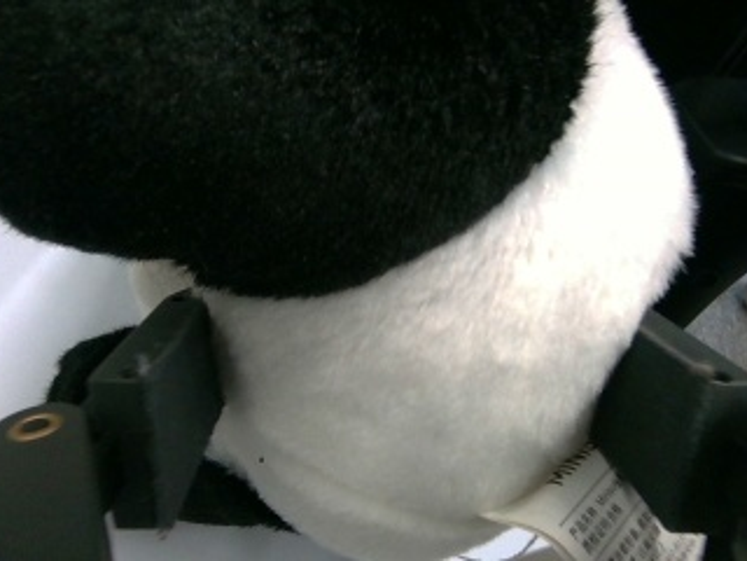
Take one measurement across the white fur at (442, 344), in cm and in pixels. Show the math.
True span ≈ 9.6 cm
Edges: (252, 483), (684, 167)
Span in pixels = √((684 - 252)² + (483 - 167)²) = 535 px
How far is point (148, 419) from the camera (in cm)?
6.5
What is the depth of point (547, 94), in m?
0.068
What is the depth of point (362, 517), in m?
0.087
